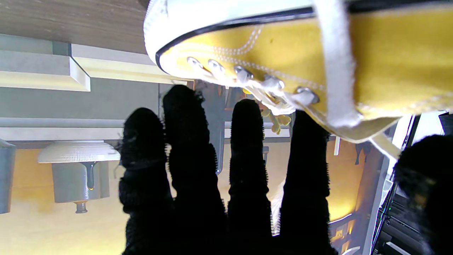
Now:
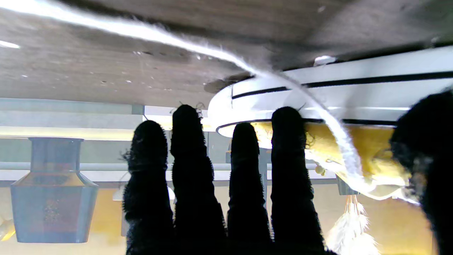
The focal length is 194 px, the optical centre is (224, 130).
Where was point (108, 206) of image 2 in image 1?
[32, 170]
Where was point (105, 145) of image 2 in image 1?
[17, 94]
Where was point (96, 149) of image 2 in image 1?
[4, 99]
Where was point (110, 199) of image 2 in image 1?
[35, 161]
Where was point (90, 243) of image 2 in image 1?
[15, 213]
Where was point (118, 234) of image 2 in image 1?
[51, 200]
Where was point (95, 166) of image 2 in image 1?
[6, 121]
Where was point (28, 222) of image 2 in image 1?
out of view
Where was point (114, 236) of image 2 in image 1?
[46, 203]
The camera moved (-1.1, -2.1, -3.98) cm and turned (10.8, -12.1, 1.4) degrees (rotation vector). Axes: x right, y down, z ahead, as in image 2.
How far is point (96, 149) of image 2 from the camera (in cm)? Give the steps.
In image 1: (4, 99)
Lens distortion: too large to triangulate
Depth ≈ 46.6 cm
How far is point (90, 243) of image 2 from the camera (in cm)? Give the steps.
In image 1: (15, 213)
Lens distortion: too large to triangulate
Depth ≈ 46.5 cm
